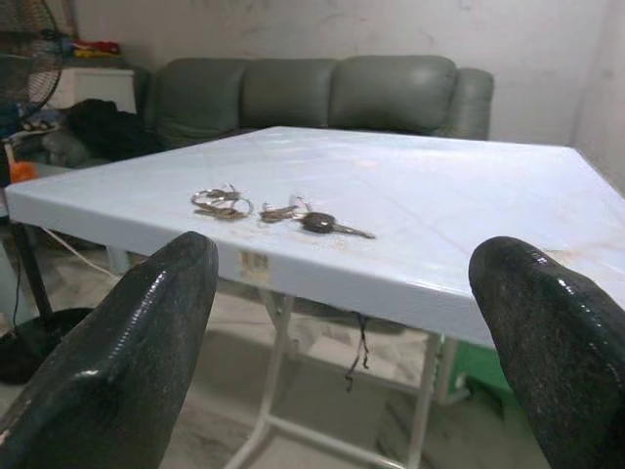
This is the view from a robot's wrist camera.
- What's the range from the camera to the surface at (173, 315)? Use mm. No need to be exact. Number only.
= 71
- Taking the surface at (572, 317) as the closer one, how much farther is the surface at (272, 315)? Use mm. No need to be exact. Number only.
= 816
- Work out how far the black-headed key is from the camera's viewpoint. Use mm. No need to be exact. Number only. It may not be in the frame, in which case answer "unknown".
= 402
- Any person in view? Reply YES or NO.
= NO
